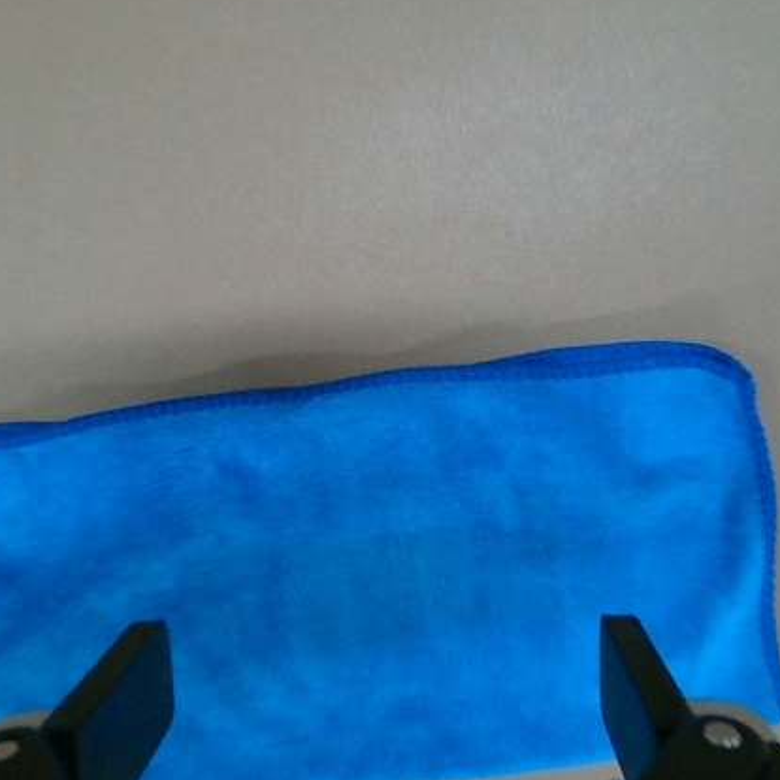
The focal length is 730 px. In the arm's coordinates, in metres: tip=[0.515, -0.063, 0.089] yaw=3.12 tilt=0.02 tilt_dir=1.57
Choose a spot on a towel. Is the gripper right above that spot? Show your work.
Towel: at (381, 560)
Going straight down, the gripper lands at: (399, 512)
Error right in the picture ≈ -0.007 m
Error up in the picture ≈ -0.017 m
Picture right, in the arm's axes = (cos(yaw), sin(yaw)) = (cos(3.12), sin(3.12)) = (-1.000, 0.022)
Picture up, in the arm's axes = (-sin(yaw), cos(yaw)) = (-0.022, -1.000)
Move = error right * picture right + error up * picture up = -0.007 * (-1.000, 0.022) + (-0.017) * (-0.022, -1.000) = (0.007, 0.017) m
Goal = tip + move = (0.515, -0.063) + (0.007, 0.017) = (0.522, -0.046) m
Length of the move = sqrt(0.007^2 + 0.017^2) = 0.018 m
Lined up (within 0.02 m)? 0.018 < 0.02, so yes
